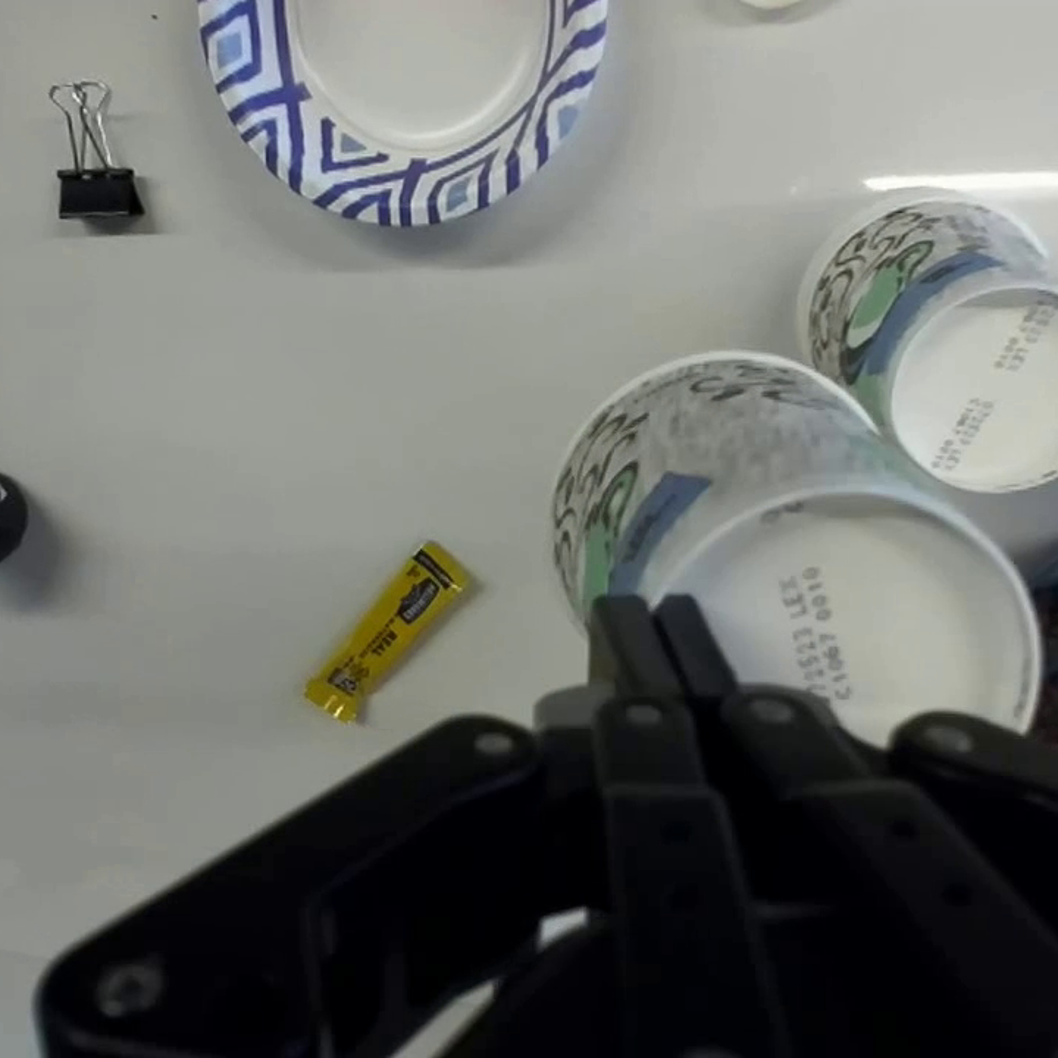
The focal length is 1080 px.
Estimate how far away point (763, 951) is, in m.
0.082
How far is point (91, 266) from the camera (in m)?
0.484
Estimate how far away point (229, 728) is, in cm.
56.6
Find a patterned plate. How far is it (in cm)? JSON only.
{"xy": [341, 163], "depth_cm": 42.2}
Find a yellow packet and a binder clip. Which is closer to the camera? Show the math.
Yellow packet: pixel (426, 585), depth ≈ 50.3 cm
Binder clip: pixel (93, 185), depth ≈ 45.7 cm
Compare the depths: 45.7 < 50.3
Answer: binder clip
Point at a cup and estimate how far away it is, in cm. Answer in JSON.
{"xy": [974, 354], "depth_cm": 30.6}
